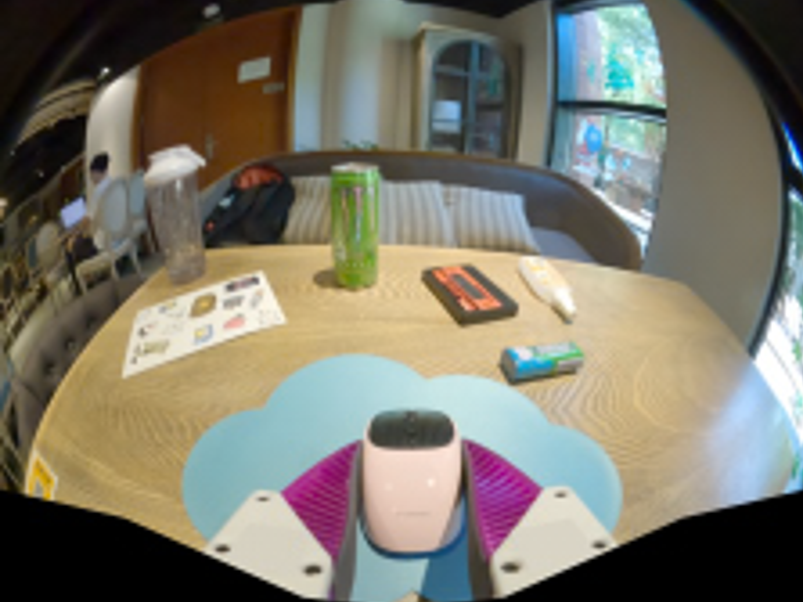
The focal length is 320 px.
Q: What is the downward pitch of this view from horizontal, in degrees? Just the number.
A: 31
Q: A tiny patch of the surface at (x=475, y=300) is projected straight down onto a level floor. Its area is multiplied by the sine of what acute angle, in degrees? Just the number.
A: 90
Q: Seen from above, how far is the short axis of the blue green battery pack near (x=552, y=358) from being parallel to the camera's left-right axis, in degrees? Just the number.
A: 81
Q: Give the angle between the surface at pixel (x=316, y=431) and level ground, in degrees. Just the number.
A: 1
